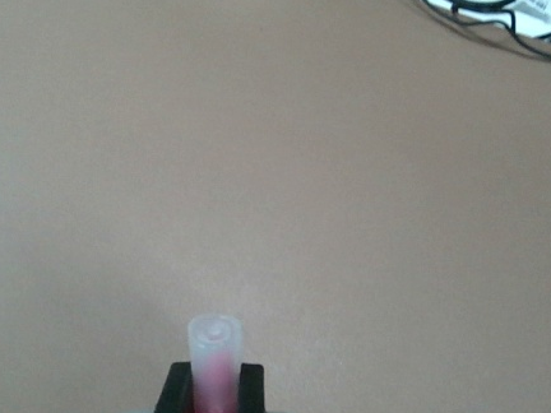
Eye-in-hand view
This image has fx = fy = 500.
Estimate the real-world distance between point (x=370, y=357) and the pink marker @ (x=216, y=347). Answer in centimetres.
18.4 cm or so.
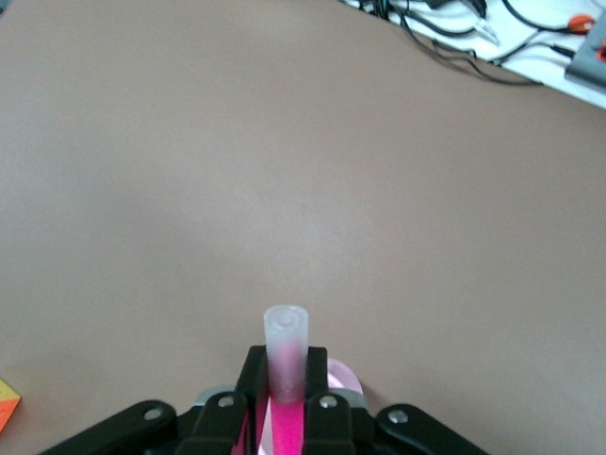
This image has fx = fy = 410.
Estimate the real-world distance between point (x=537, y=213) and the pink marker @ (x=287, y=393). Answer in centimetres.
36.0 cm or so.
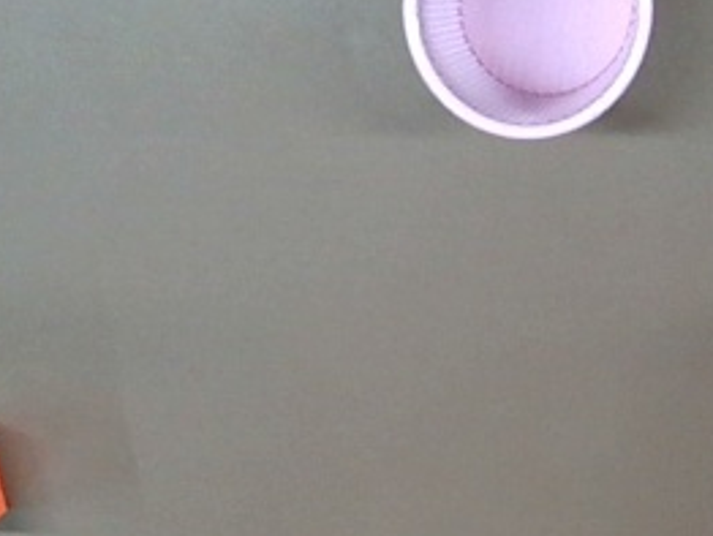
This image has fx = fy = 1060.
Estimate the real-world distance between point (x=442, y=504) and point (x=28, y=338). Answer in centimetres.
23.5 cm or so.
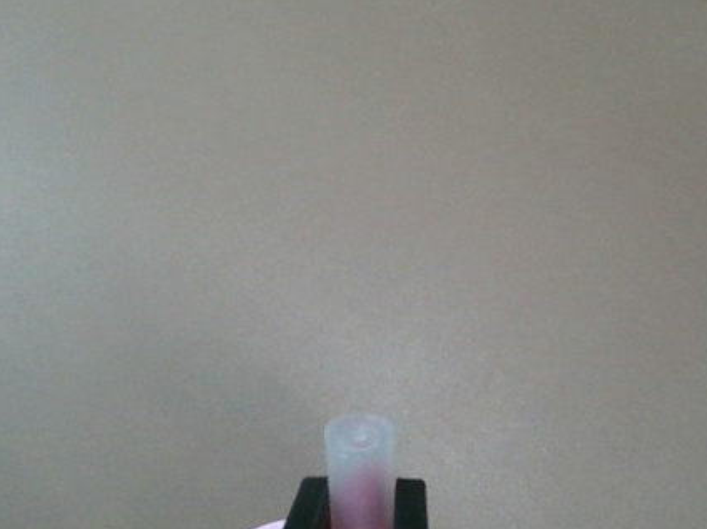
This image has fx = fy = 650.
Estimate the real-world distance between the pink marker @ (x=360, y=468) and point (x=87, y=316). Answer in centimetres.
30.6 cm or so.
